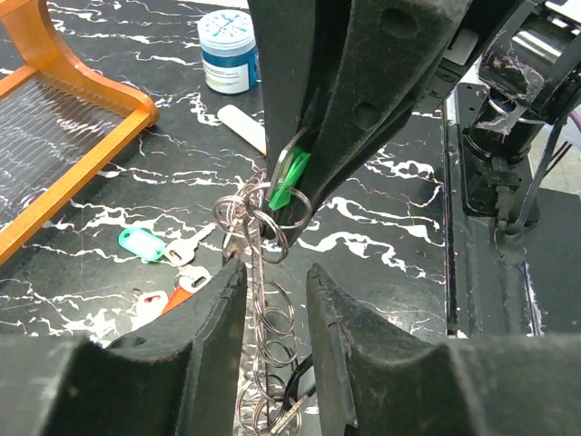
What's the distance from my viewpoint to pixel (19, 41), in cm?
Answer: 42.9
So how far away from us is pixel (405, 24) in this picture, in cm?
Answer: 8.3
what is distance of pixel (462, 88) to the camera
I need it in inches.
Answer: 19.1
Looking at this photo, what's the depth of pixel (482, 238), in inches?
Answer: 14.6
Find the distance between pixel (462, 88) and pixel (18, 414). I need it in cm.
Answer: 53.9
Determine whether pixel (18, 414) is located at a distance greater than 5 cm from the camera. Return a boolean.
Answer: false
